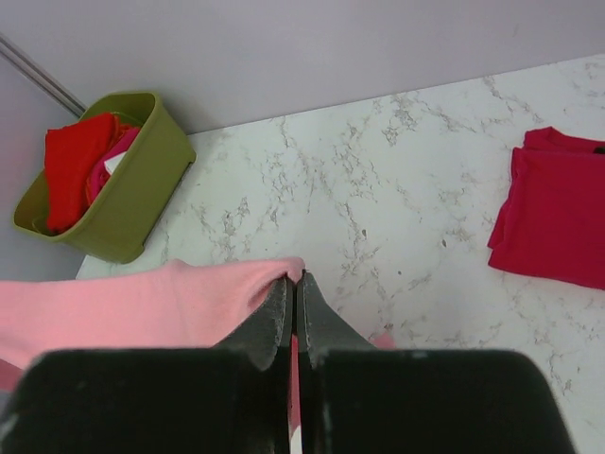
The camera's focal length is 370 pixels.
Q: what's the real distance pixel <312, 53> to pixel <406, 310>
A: The estimated distance from pixel <406, 310> to pixel <312, 53> is 498 mm.
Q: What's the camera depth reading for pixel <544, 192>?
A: The range from the camera to pixel <544, 192> is 507 mm.
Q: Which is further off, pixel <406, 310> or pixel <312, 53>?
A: When pixel <406, 310> and pixel <312, 53> are compared by camera distance, the farther is pixel <312, 53>.
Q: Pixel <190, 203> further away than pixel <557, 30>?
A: Yes
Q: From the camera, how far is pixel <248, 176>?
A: The estimated depth of pixel <248, 176> from the camera is 802 mm.
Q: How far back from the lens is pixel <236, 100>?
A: Judging by eye, pixel <236, 100> is 840 mm from the camera.
